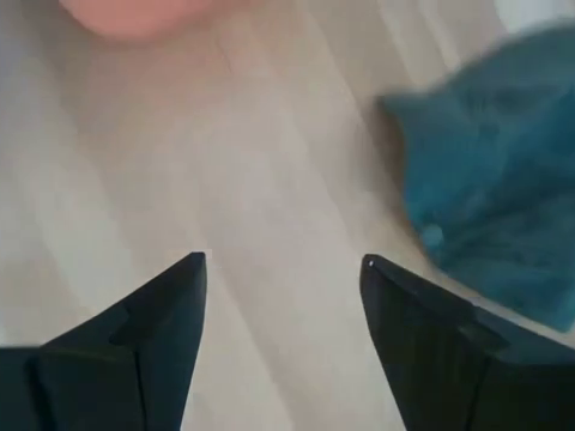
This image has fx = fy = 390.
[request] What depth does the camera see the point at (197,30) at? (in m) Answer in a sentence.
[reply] In this image, the depth of the point at (197,30) is roughly 0.273 m.
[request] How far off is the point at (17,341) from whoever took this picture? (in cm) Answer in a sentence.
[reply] The point at (17,341) lies at roughly 23.3 cm from the camera.
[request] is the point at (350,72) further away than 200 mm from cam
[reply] Yes.
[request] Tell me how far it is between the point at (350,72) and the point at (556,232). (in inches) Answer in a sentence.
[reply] A string stretched from the point at (350,72) to the point at (556,232) would measure 6.9 in.
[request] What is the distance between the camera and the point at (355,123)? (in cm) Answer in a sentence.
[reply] In this image, the depth of the point at (355,123) is roughly 29.4 cm.
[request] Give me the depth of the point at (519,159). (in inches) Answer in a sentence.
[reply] From the viewpoint of this photo, the point at (519,159) is 10.6 in away.
